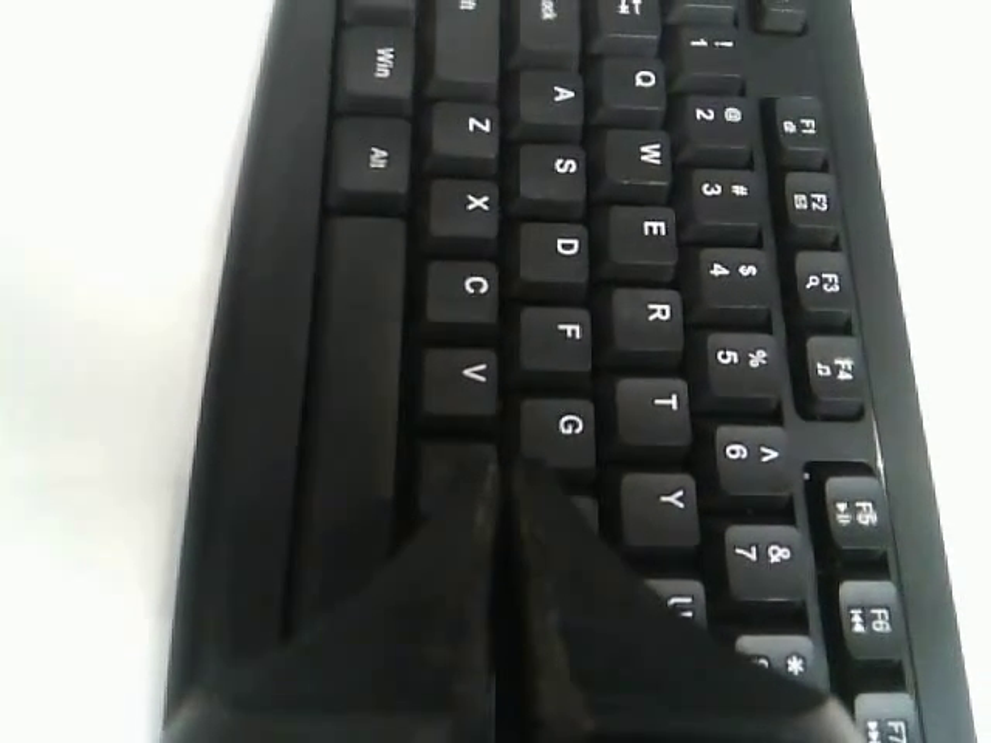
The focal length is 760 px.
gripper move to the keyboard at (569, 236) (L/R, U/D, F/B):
Right by 0.015 metres, up by 0.038 metres and forward by 0.056 metres.
